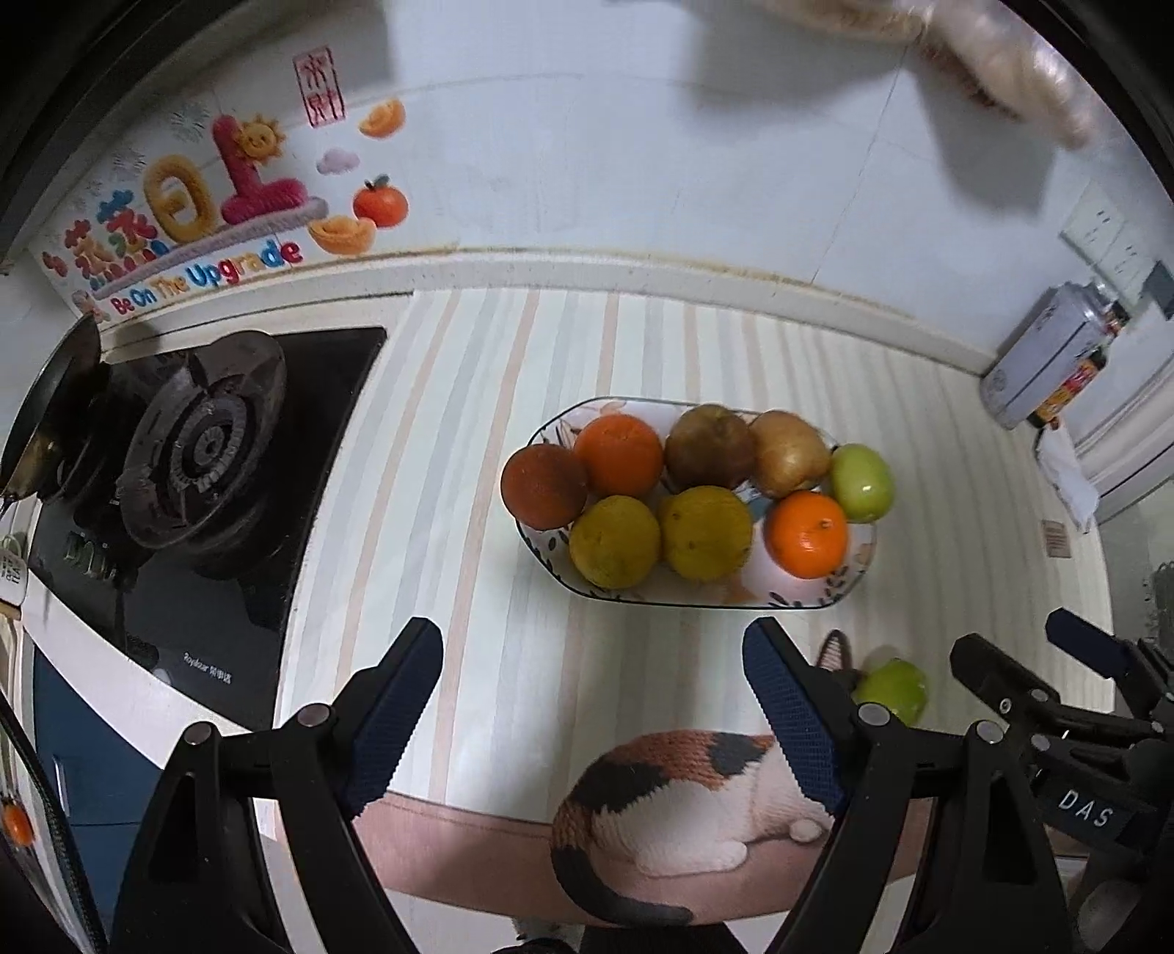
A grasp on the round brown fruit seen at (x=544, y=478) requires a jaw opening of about 5.4 cm.
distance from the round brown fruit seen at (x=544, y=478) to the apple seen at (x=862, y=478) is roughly 22.1 cm
